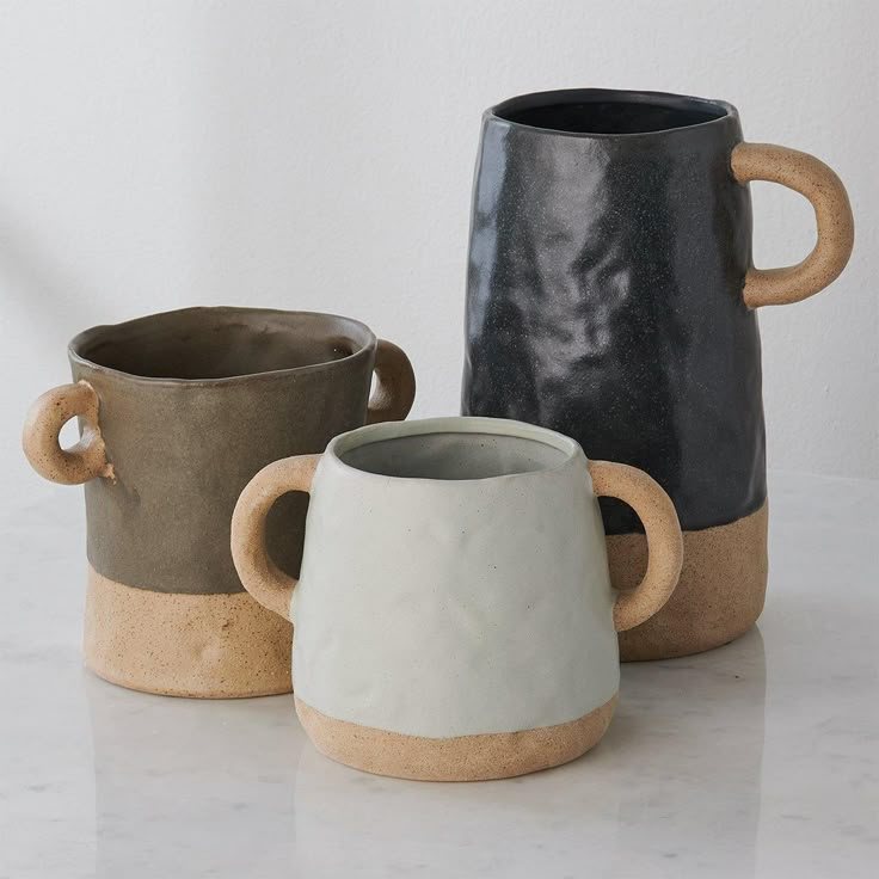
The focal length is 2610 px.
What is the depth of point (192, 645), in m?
1.260
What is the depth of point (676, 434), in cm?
128.0
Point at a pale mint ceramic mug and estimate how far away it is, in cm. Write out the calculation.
Pixel: (454, 594)
Opposite edges: (243, 579), (662, 604)
Span in pixels = sqrt((662 - 243)^2 + (604 - 579)^2) = 420 px
Physical span: about 18.7 cm
Distance = focal length * physical span / span in pixels = 2610 * 18.7 / 420 = 116.2 cm
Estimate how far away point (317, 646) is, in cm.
117.5
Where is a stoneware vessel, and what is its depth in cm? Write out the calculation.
Pixel: (644, 319)
Opposite edges: (591, 90), (711, 644)
Span in pixels = sqrt((711 - 591)^2 + (644 - 90)^2) = 567 px
Physical span: about 27.6 cm
Distance = focal length * physical span / span in pixels = 2610 * 27.6 / 567 = 127.0 cm
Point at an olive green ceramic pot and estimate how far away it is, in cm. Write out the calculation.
Pixel: (196, 473)
Opposite edges: (128, 684), (257, 312)
Span in pixels = sqrt((257 - 128)^2 + (684 - 312)^2) = 394 px
Physical span: about 18.9 cm
Distance = focal length * physical span / span in pixels = 2610 * 18.9 / 394 = 125.2 cm
